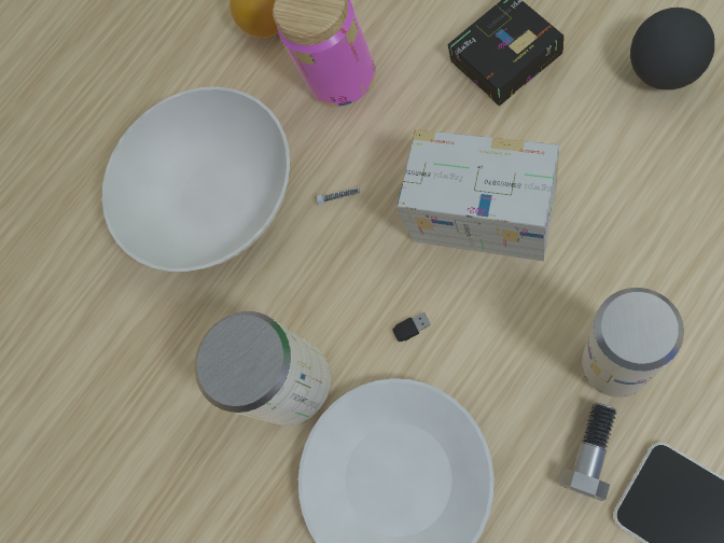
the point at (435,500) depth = 21 inches
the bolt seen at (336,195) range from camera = 25 inches
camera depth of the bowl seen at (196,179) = 27 inches
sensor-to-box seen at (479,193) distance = 20 inches
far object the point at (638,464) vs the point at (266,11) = the point at (266,11)
